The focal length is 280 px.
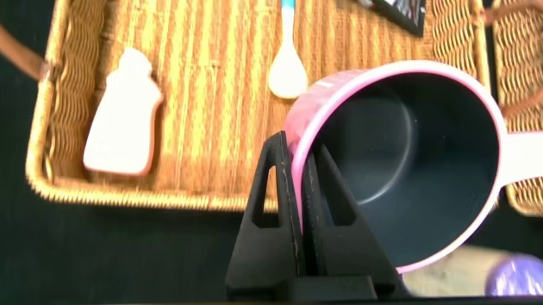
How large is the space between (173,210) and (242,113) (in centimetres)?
12.1

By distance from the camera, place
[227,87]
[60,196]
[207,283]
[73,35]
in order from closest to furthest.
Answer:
[60,196] < [73,35] < [207,283] < [227,87]

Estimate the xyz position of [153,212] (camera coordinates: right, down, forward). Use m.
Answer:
(-0.114, 0.058, 0.268)

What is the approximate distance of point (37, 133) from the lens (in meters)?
0.20

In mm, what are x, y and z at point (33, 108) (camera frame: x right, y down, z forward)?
(-226, -42, 259)

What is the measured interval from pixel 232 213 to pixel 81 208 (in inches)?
5.53

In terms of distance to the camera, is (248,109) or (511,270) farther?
(248,109)

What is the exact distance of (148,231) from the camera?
26.4 cm

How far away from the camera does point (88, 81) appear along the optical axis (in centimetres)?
25.6

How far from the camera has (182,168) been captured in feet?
0.90

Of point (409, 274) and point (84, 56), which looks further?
point (409, 274)

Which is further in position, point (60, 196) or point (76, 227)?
point (76, 227)

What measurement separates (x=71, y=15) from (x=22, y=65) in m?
0.07

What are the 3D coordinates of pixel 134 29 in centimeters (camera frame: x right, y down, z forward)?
(-14.4, -12.8, 28.6)

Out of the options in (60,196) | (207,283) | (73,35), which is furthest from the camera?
(207,283)

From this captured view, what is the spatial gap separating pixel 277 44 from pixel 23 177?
11.16 inches

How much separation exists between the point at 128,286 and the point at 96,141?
0.14 meters

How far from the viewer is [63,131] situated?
0.22 meters

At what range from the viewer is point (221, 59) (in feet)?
0.98

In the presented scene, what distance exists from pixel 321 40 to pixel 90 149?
0.874 ft

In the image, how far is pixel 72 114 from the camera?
235 mm

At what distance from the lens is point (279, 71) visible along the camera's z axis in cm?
30.2

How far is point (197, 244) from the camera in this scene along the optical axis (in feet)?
0.89
